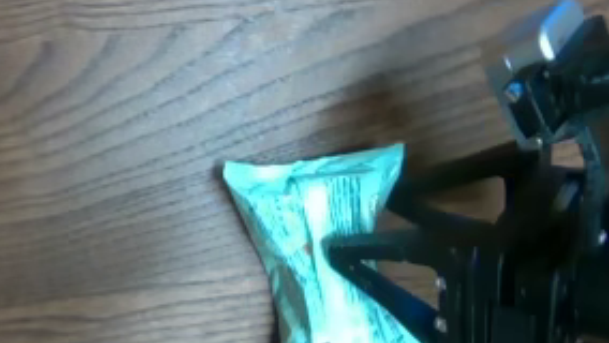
(1) Estimate the real-world distance between the surface at (532, 290) and the surface at (369, 142).
A: 64 millimetres B: 137 millimetres C: 14 millimetres D: 30 millimetres
Solution: B
(2) How far off is the surface at (369, 142) from whoever took this picture?
A: 919 millimetres B: 580 millimetres C: 1455 millimetres D: 366 millimetres
Solution: D
(3) Is the distance from the camera to the surface at (588, 161) greater than the distance to the surface at (176, 234)?
A: Yes B: No
Solution: B
